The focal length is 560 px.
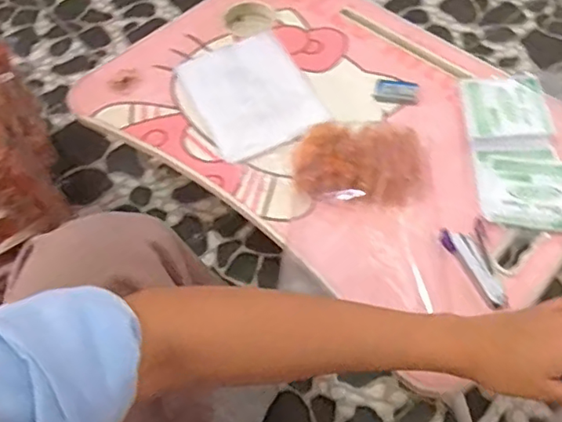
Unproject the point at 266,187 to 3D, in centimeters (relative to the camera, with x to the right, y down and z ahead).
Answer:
(-1.1, -2.7, 62.1)

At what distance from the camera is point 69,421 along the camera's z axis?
0.26 m

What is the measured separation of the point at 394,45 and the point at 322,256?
33.2 centimetres

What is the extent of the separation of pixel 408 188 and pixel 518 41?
651mm

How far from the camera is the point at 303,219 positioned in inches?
23.28

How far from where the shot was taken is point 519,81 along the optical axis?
63.8 centimetres

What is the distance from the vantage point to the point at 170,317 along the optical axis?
0.32 meters

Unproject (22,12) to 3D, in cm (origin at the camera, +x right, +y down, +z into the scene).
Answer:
(-48.0, -38.1, 115.7)

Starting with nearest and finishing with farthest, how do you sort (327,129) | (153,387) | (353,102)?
1. (153,387)
2. (327,129)
3. (353,102)

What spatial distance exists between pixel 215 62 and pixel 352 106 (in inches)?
7.05

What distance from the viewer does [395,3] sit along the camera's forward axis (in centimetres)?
113.7

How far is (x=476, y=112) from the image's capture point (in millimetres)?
625

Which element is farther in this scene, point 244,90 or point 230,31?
point 230,31

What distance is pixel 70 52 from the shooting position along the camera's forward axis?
1.11 m

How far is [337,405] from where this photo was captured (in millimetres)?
718

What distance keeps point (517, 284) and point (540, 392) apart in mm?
161

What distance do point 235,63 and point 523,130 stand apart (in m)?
0.36

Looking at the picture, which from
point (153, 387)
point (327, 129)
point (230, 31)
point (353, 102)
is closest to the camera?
point (153, 387)

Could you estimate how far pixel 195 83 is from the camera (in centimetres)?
70.4

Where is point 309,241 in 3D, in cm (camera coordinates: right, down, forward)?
(3.2, 3.1, 57.7)

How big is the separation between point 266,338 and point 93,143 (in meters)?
0.74

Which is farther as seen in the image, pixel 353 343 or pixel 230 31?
pixel 230 31
